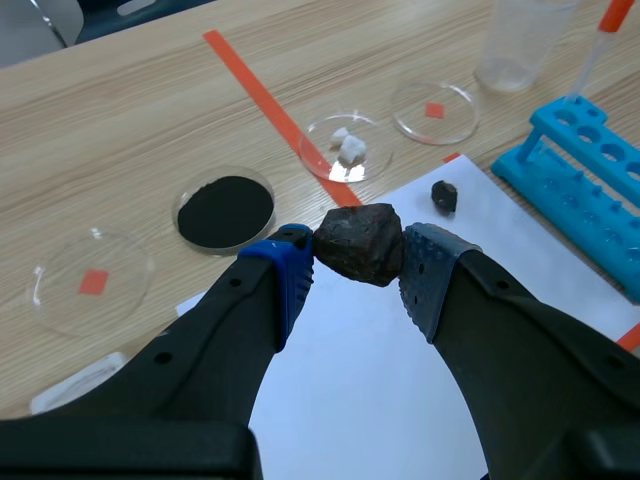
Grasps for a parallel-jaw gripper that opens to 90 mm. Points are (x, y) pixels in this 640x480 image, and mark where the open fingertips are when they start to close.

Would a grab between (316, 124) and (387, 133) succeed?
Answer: No

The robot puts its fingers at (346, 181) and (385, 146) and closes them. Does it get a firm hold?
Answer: No

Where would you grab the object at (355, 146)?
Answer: [[322, 164], [370, 134]]

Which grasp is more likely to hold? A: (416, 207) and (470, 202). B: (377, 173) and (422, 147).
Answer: A

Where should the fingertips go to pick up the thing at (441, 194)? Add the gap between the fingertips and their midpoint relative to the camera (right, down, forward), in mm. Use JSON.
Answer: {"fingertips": [[414, 197], [470, 205]], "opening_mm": 49, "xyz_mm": [104, -40, 345]}

